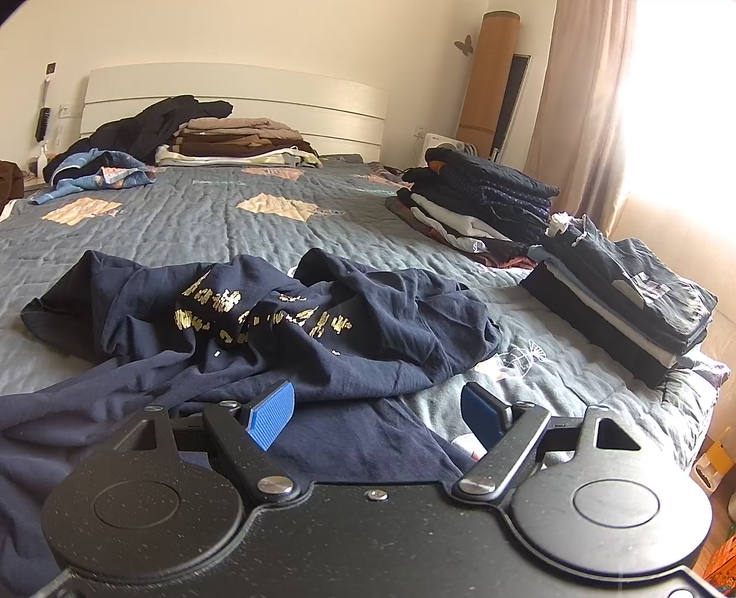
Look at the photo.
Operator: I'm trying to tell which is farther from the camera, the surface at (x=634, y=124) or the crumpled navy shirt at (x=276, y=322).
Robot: surface at (x=634, y=124)
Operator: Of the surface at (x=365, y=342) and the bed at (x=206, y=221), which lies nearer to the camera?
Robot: surface at (x=365, y=342)
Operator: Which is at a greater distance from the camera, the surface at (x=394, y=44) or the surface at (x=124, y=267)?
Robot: surface at (x=394, y=44)
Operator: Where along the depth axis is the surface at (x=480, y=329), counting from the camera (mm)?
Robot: 371
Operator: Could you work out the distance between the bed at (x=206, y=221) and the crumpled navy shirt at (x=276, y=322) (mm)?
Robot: 494
